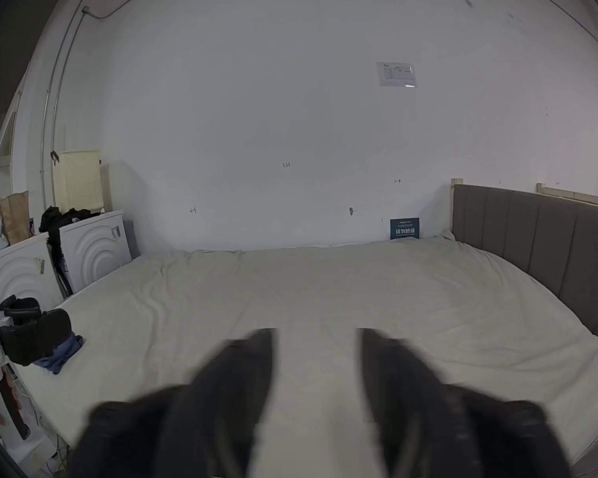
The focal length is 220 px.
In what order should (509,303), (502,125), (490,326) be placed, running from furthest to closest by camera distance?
(502,125)
(509,303)
(490,326)

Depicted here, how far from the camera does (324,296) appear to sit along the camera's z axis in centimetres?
67.7

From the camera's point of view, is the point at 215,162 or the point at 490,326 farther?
the point at 215,162

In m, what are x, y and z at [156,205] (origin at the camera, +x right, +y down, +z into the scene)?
(-1.002, -0.229, 1.377)

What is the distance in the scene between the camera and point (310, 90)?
1.062 m

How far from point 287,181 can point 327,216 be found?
11.47 inches

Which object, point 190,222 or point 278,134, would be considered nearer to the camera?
point 278,134

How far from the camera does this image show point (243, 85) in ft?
3.602

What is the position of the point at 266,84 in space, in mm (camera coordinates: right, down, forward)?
(-205, -879, 1082)

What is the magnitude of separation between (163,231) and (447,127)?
1.941 metres

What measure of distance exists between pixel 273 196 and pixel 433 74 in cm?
120.6

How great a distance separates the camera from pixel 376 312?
55.7 cm

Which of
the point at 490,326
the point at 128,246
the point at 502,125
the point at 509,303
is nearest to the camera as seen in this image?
the point at 490,326

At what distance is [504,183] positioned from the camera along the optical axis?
99.5cm

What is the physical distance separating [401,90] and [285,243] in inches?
43.53

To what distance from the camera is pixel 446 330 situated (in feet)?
1.371

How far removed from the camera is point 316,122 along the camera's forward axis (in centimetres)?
110.7

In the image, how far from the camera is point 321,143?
113.3cm

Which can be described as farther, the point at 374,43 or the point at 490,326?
the point at 374,43

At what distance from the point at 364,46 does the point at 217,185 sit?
1.202 meters

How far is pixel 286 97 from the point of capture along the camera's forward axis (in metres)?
1.089

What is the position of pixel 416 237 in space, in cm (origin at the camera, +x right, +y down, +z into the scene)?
(67.7, -0.6, 118.0)

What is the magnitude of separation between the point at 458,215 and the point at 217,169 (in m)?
1.372
